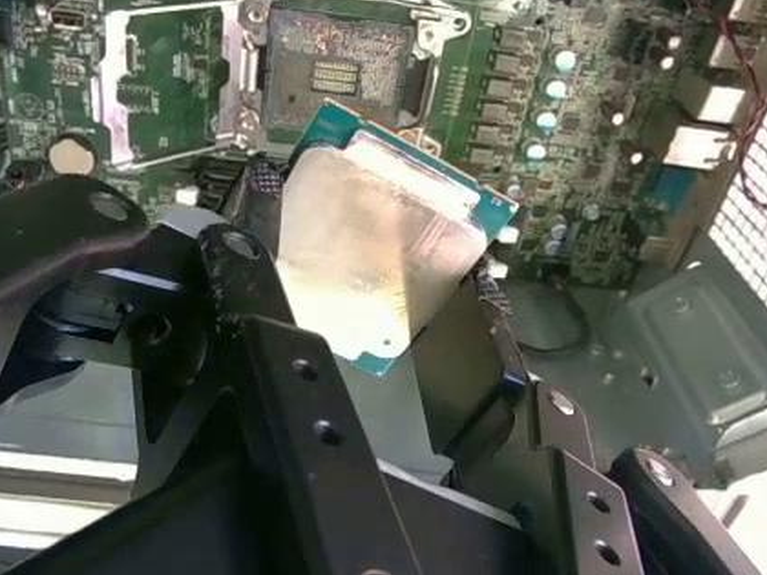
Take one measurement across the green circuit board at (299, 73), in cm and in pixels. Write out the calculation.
Physical size ≈ 28.5 cm
Edge pixels: (2, 73), (676, 73)
Size in pixels = 676 - 2 = 674 px
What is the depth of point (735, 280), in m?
0.283
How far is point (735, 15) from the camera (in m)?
0.273
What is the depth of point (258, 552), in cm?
7.0
